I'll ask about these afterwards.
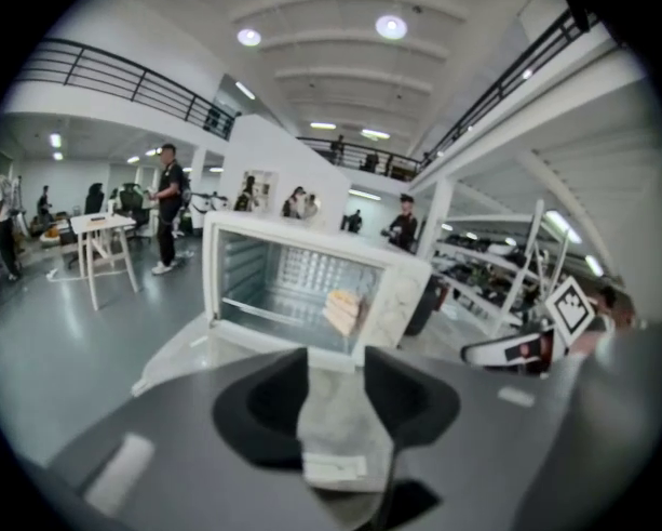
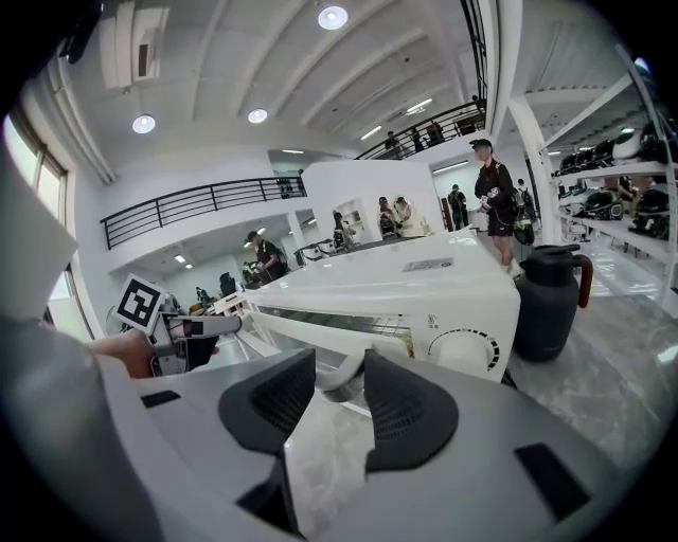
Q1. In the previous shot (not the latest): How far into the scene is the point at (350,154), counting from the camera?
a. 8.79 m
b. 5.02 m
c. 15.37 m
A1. b.

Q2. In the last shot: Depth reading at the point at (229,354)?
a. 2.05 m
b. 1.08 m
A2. a.

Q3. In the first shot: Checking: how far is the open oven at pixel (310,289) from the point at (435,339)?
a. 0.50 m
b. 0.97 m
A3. a.

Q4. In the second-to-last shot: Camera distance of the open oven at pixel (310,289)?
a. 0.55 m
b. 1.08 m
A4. a.

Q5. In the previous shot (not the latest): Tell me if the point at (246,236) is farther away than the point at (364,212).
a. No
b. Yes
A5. a.

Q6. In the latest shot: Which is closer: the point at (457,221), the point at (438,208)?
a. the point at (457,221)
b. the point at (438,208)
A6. b.

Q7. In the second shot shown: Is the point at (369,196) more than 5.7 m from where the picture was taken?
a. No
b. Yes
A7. a.

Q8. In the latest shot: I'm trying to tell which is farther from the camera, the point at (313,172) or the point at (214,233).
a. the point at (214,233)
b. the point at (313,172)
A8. b.

